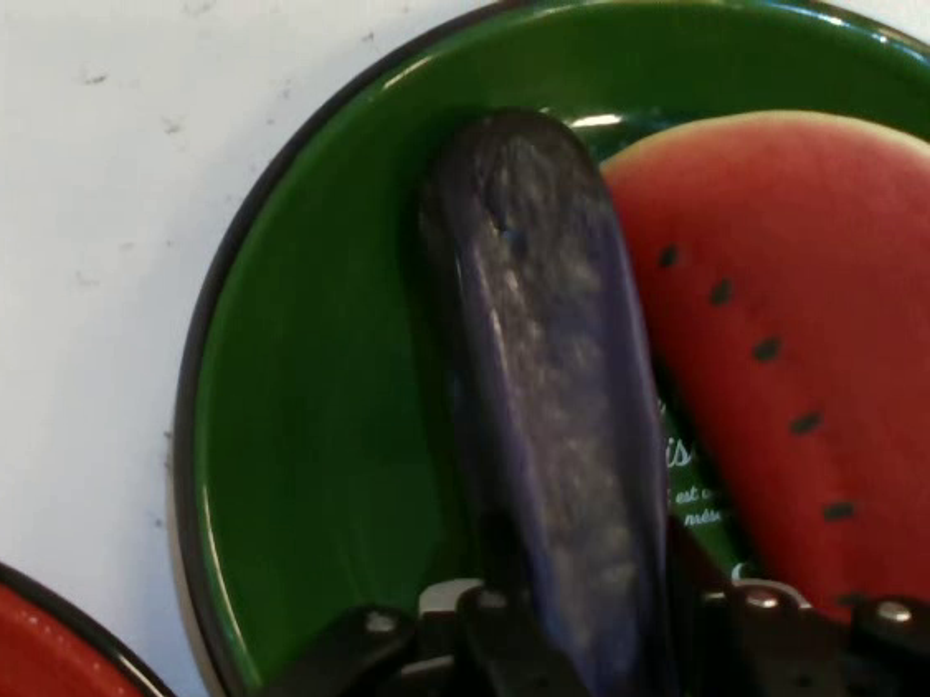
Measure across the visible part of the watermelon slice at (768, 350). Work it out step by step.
True size ≈ 9.9 cm
Opposite edges: (768, 114), (768, 565)
Size in the image = 565 − 114 = 451 px
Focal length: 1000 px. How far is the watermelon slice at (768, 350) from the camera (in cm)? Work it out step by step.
Depth = focal length × true size ÷ size in the image = 1000 × 9.9 ÷ 451 = 22.0 cm
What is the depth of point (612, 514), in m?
0.175
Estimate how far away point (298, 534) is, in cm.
22.3
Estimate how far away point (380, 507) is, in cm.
23.4
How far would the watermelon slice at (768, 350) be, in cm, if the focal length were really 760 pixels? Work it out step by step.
Depth = focal length × true size ÷ size in the image = 760 × 9.9 ÷ 451 = 16.7 cm
